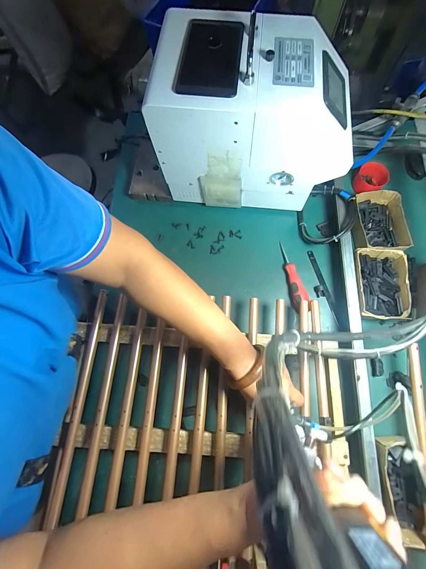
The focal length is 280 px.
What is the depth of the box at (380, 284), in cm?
57.6
